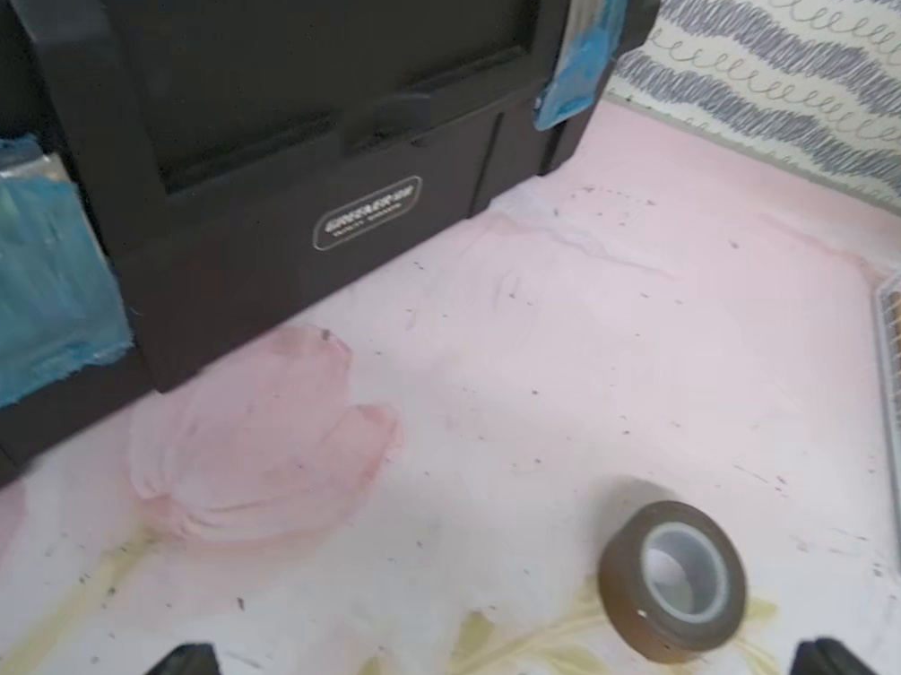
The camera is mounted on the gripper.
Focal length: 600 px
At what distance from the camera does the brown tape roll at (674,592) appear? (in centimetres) Somewhere near 25.1 cm.
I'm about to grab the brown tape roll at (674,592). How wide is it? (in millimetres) Somewhere near 59 mm.
